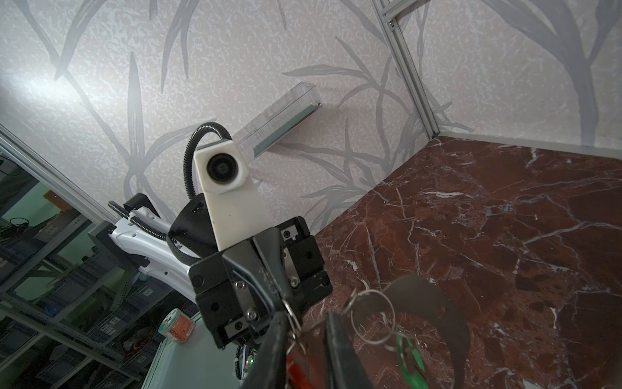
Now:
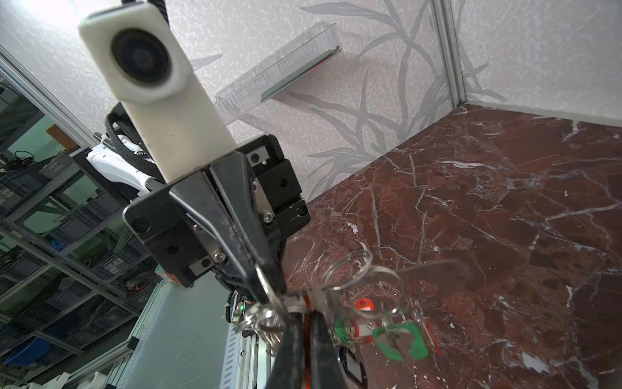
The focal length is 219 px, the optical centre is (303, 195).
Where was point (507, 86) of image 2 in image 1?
[471, 119]
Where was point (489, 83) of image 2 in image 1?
[456, 117]
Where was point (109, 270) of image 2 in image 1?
[105, 332]
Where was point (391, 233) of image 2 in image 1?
[389, 267]
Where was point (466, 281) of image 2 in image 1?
[463, 311]
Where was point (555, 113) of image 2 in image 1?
[516, 141]
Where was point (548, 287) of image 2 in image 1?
[535, 310]
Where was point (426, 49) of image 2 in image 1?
[397, 93]
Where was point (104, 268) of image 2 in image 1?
[100, 330]
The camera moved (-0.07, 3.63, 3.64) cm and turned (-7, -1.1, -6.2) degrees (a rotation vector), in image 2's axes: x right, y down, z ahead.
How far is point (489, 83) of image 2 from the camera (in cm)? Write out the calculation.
Same point in image 1: (456, 117)
Lens distortion: small, but non-square pixels can throw off triangulation
Estimated depth ≈ 60.7 cm
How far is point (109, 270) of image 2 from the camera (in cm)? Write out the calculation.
Same point in image 1: (105, 332)
Lens distortion: small, but non-square pixels can throw off triangulation
Estimated depth ≈ 219.0 cm
